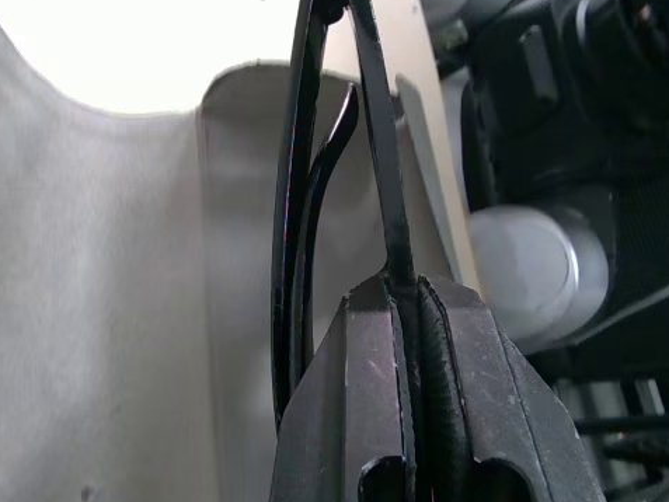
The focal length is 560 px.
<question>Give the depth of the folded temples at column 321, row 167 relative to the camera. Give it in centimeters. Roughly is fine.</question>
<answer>12 cm.</answer>
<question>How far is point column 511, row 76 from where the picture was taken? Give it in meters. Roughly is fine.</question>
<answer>0.35 m.</answer>
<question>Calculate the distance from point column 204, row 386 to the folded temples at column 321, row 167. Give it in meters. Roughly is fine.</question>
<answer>0.05 m.</answer>
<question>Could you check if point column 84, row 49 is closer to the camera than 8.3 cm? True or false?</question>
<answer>False.</answer>
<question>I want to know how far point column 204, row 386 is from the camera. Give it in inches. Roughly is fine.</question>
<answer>5 in.</answer>
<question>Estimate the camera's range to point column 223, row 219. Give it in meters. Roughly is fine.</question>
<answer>0.13 m.</answer>
